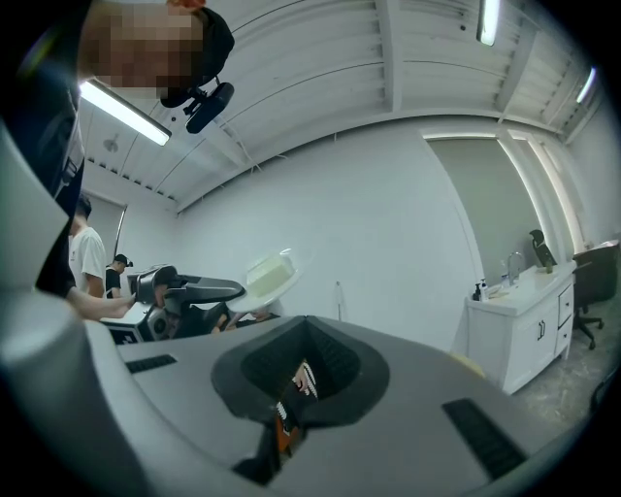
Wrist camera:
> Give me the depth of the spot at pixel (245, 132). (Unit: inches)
roughly 50.6 inches
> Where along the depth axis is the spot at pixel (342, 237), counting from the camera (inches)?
roughly 46.6 inches
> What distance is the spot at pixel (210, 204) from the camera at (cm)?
roughly 198.7 centimetres
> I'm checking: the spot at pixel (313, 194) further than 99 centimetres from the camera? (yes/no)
yes
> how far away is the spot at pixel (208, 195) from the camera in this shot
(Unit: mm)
roughly 2083 millimetres
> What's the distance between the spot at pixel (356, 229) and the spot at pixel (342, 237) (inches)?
roughly 5.3 inches
